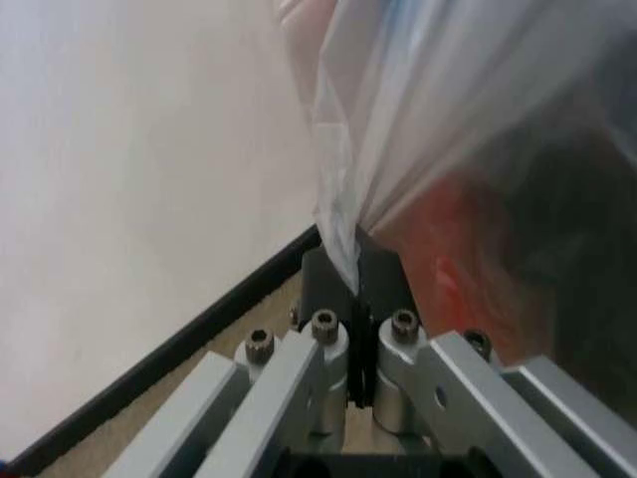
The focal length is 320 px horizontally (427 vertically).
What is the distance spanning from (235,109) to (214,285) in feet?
0.723

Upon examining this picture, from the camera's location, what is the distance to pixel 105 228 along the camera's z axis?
390 mm

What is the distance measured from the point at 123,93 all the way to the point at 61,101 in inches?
2.17

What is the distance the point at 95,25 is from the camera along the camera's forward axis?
0.957 ft

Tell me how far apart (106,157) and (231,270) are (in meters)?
0.207

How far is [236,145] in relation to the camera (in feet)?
1.322

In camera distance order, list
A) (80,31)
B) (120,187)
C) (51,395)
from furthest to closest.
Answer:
(51,395) → (120,187) → (80,31)

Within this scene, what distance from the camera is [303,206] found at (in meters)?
0.492

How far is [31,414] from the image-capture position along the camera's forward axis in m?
0.496

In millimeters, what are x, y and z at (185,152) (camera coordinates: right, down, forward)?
(-155, -79, 382)

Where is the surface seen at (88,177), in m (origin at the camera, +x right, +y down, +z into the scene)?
(-0.253, -0.053, 0.354)

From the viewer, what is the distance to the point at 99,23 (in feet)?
0.956

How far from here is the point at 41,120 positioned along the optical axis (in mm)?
312

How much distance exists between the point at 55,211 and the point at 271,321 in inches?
11.77

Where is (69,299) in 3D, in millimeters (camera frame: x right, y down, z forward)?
(-325, 57, 420)

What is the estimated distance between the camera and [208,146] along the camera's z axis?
1.277 ft

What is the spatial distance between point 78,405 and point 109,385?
58 millimetres

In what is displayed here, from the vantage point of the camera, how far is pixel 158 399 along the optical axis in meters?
0.531

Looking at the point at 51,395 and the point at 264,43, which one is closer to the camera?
the point at 264,43

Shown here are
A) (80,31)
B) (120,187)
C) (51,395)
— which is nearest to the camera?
(80,31)

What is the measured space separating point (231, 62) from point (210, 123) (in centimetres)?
5.9

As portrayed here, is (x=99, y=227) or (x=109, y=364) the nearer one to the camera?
(x=99, y=227)
